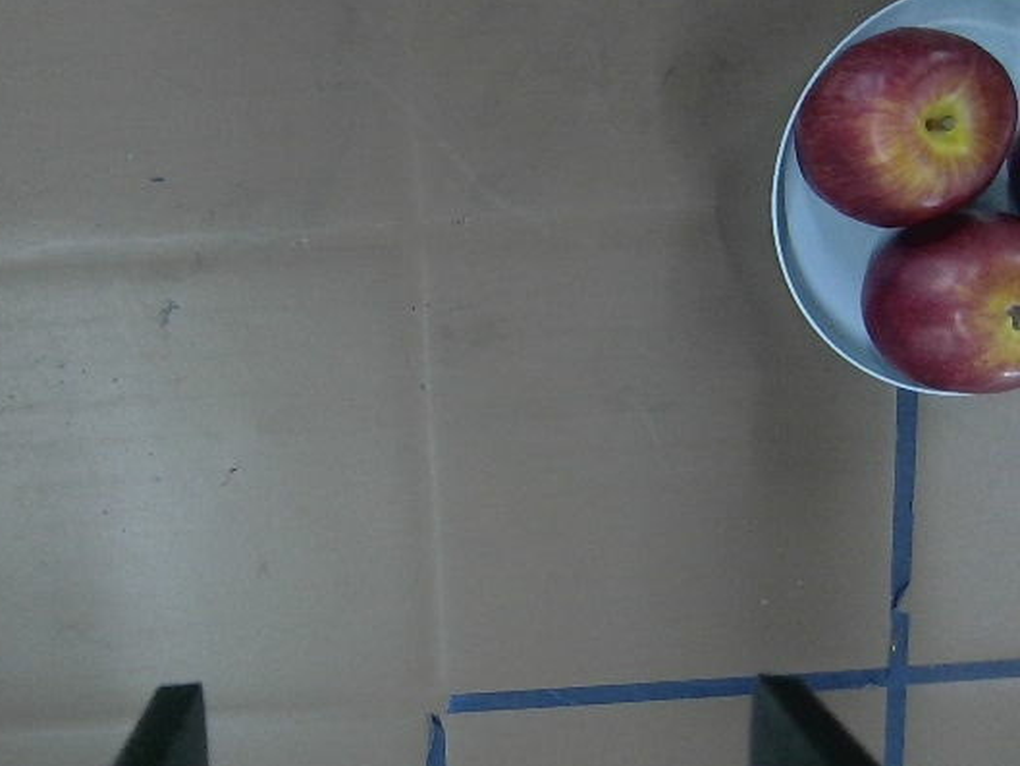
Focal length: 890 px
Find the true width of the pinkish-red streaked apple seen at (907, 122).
Approx. 7.5 cm
